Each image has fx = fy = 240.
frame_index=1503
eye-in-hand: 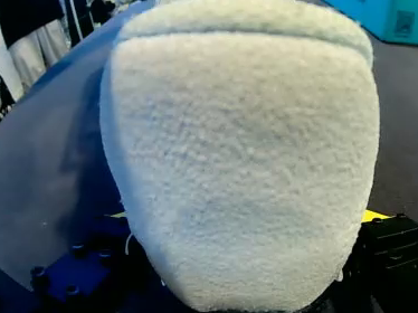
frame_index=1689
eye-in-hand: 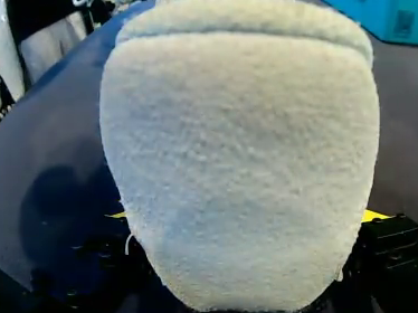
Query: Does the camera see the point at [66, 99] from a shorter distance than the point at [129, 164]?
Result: nope
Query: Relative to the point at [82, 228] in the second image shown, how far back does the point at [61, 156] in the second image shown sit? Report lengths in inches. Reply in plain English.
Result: Looks like 2.1 inches.
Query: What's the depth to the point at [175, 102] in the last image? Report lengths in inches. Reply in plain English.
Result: That's 1.8 inches.
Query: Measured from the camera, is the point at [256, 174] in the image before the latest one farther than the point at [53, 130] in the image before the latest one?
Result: nope
